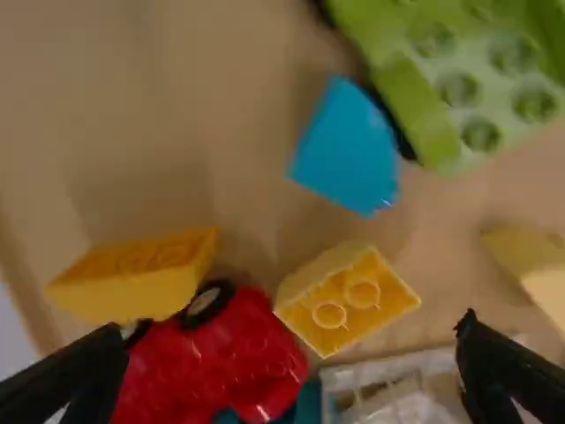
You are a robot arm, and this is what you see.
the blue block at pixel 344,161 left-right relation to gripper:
right
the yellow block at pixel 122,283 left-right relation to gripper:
left
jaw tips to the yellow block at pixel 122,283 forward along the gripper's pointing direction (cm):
3.2
